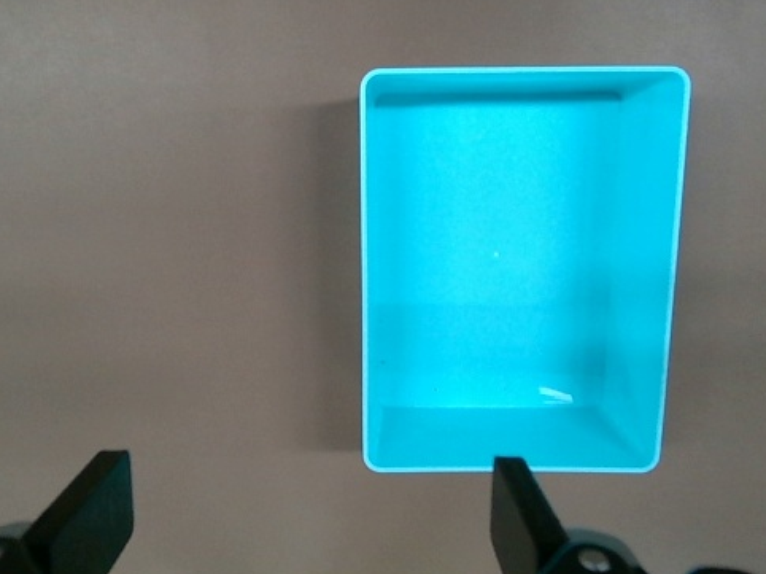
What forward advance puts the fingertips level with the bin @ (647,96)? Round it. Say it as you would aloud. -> thirty-four centimetres
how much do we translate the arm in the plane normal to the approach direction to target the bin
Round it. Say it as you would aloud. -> right twenty-four centimetres and up fourteen centimetres
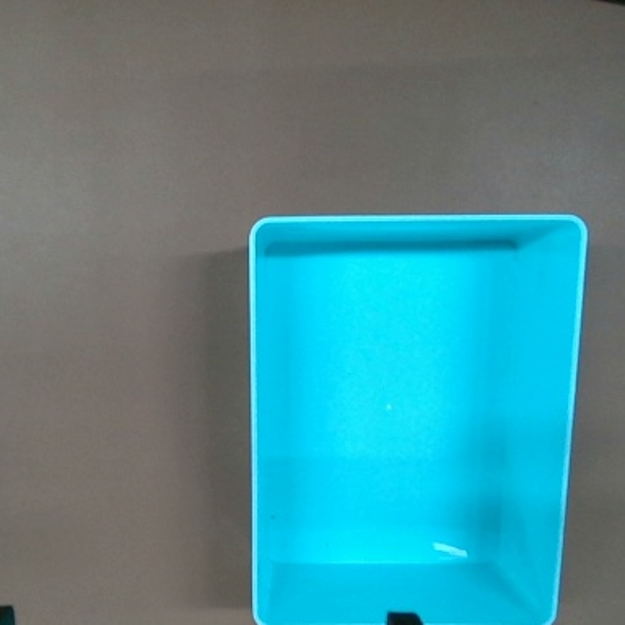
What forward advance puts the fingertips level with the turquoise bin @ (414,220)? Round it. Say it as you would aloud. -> twenty-nine centimetres
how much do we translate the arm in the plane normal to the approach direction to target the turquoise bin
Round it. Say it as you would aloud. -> right thirteen centimetres and up fifteen centimetres
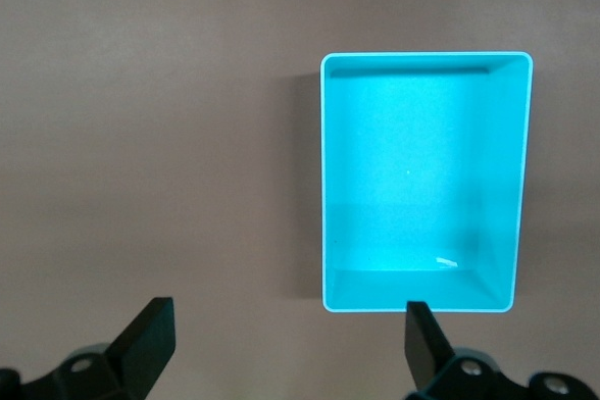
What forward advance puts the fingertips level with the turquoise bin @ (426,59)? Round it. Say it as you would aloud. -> thirty-one centimetres
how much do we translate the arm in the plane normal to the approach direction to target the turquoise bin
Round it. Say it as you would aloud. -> right fourteen centimetres and up fifteen centimetres
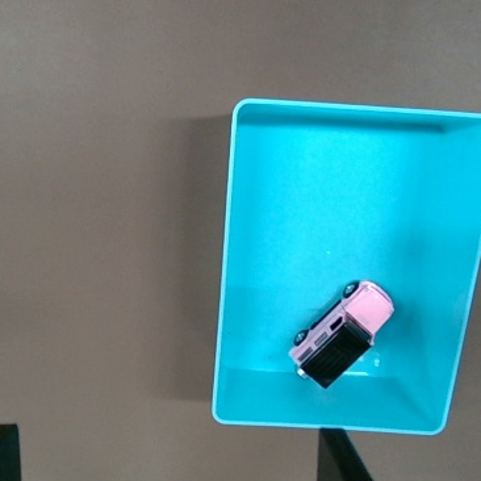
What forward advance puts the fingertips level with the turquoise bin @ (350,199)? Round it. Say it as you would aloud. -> forty centimetres
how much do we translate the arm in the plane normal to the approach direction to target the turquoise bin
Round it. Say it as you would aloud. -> right seventeen centimetres and up seven centimetres
